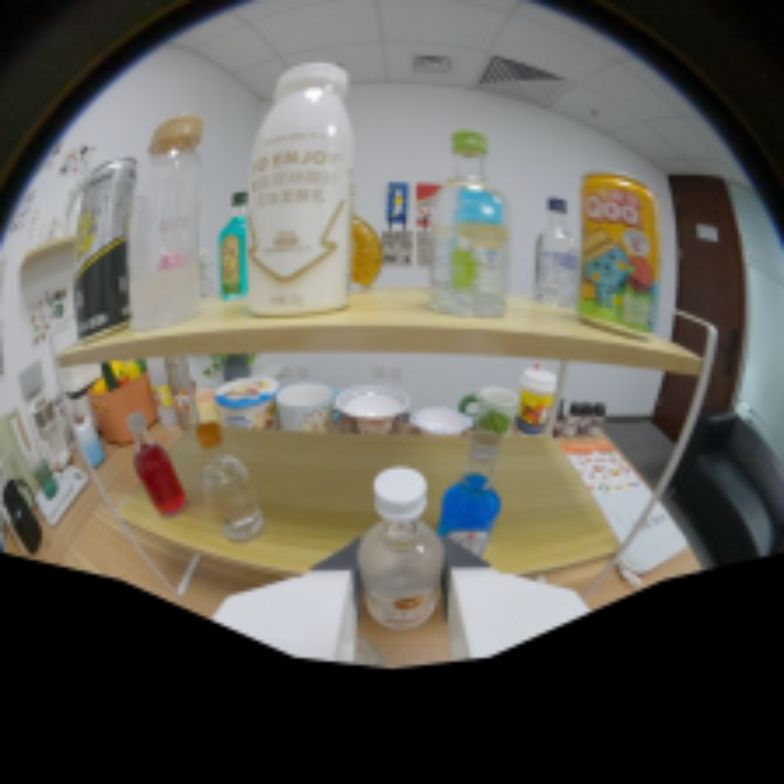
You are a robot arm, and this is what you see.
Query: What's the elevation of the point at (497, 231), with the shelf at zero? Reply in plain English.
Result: Measured up from the shelf, the point at (497, 231) is at 0.211m.
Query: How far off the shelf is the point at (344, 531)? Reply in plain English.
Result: Relative to the shelf, the height of the point at (344, 531) is 0.000m.
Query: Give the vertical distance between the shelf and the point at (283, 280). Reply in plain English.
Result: The point at (283, 280) is 0.187m above the shelf.
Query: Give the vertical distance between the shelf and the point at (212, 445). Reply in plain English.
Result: Relative to the shelf, the height of the point at (212, 445) is 0.087m.
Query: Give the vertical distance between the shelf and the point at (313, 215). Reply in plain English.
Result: Measured up from the shelf, the point at (313, 215) is at 0.215m.
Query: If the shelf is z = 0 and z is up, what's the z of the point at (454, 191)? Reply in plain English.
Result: Measured up from the shelf, the point at (454, 191) is at 0.229m.
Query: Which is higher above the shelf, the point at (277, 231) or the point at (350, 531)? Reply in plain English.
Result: The one that's higher is the point at (277, 231).
